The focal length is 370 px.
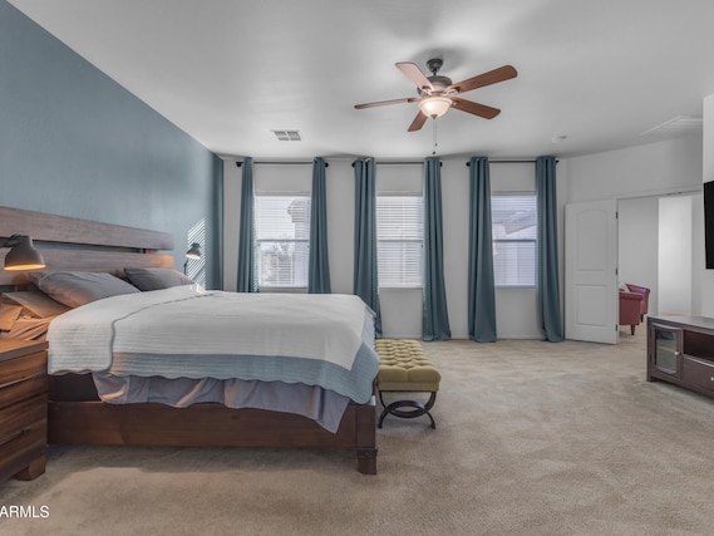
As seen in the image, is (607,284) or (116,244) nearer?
(116,244)

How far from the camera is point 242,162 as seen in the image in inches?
214

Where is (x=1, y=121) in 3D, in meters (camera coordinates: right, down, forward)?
(-2.07, -0.86, 2.19)

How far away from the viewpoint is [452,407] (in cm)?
282

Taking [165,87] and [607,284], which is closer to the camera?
[165,87]

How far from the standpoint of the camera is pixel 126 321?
2031 mm

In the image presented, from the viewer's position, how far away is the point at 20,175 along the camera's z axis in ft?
7.63

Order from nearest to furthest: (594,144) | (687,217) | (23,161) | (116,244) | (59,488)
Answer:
(59,488)
(23,161)
(116,244)
(594,144)
(687,217)

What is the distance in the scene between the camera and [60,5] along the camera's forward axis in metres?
2.22

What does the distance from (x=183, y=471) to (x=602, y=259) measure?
5.44 m

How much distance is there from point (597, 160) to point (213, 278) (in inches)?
222

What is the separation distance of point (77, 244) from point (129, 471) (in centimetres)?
172

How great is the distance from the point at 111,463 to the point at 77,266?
1.39m

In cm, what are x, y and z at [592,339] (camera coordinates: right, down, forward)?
(331, 100, 515)

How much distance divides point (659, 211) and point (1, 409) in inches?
374

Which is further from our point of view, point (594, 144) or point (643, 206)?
point (643, 206)

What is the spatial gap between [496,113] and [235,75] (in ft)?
6.98

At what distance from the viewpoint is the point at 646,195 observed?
4.77m

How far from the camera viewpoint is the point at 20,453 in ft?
5.86

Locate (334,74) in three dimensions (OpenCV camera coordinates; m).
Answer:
(-0.18, -1.56, 3.01)

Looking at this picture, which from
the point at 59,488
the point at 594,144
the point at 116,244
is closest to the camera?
the point at 59,488

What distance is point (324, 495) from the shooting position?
1.76 meters

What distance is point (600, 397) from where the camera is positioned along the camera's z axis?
3.03m
